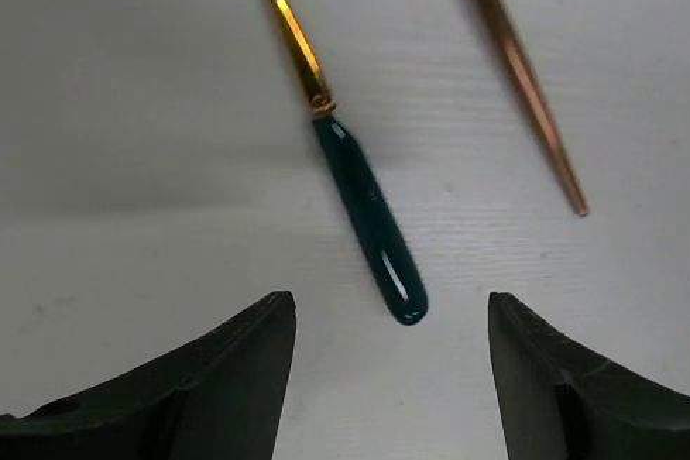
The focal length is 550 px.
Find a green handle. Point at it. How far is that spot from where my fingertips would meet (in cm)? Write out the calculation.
Where the fingertips would meet: pixel (387, 303), depth ~ 14.9 cm
Green handle: pixel (387, 256), depth ~ 19.2 cm
Ahead = object depth - fingertip depth = 19.2 - 14.9 = 4.3 cm
Right of the fingertips ~ -0.2 cm
Down from the fingertips ~ -1.2 cm
Total distance = sqrt(ahead**2 + right**2 + down**2) = sqrt(4.3**2 + (-0.2)**2 + (-1.2)**2) = 4.5 cm
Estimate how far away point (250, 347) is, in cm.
11.1
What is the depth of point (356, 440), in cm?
23.3
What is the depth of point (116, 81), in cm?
15.2
